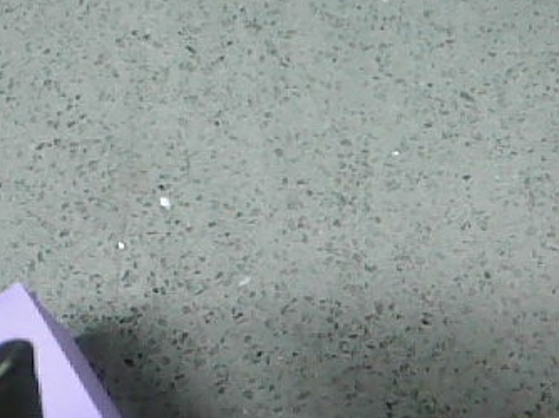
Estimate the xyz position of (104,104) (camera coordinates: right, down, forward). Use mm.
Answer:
(-64, -38, 302)

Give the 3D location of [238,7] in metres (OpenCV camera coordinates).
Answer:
(-0.016, -0.079, 0.319)

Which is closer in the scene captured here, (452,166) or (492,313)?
(492,313)

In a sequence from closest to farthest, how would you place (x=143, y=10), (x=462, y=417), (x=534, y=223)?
1. (x=462, y=417)
2. (x=534, y=223)
3. (x=143, y=10)

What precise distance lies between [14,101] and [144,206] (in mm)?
64

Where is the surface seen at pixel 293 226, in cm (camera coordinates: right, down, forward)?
(0.5, 0.6, 28.5)

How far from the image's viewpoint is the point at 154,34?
314mm

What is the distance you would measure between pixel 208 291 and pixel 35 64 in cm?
11.0

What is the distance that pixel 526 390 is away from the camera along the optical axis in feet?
0.87

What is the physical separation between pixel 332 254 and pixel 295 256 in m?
0.01

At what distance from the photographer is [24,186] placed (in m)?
0.29

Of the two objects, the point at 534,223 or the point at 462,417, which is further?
the point at 534,223

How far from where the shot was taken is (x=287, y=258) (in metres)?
0.28

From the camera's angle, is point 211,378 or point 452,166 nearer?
point 211,378

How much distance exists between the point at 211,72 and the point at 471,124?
0.10 meters

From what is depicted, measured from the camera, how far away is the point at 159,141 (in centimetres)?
29.7

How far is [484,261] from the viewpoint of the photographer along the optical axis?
0.28 meters

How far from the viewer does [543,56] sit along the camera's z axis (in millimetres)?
313

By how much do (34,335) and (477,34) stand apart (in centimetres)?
20.1

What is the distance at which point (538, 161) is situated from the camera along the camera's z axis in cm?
29.6

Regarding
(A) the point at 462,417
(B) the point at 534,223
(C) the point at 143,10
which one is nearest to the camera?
(A) the point at 462,417

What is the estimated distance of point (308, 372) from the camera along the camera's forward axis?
26.7 cm

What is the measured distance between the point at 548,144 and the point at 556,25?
2.11 inches
